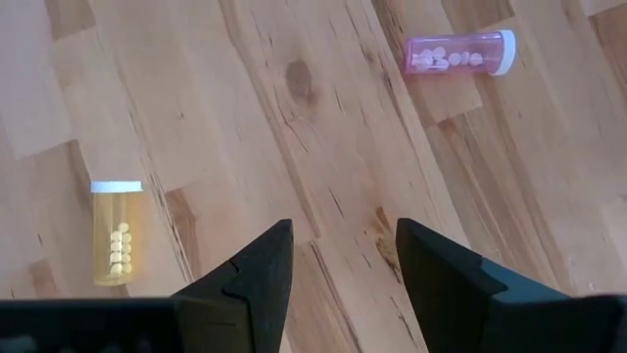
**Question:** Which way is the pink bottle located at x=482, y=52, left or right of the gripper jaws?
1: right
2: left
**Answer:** 1: right

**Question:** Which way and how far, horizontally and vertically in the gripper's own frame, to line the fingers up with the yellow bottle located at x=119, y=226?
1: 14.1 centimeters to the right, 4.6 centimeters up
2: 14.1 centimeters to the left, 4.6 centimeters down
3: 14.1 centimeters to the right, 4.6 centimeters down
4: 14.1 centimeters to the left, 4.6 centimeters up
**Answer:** 2: 14.1 centimeters to the left, 4.6 centimeters down

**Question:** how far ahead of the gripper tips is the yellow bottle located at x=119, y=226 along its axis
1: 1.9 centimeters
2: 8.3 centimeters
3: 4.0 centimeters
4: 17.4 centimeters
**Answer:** 2: 8.3 centimeters

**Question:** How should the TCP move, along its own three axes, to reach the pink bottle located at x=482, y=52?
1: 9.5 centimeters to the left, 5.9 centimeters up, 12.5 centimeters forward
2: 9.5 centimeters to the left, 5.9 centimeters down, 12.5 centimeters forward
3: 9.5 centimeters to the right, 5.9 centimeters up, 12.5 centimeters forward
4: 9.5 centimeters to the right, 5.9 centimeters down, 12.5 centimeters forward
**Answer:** 3: 9.5 centimeters to the right, 5.9 centimeters up, 12.5 centimeters forward

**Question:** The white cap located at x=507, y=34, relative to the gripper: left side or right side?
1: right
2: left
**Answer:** 1: right

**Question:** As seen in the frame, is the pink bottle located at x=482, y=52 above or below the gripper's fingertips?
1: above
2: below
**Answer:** 1: above

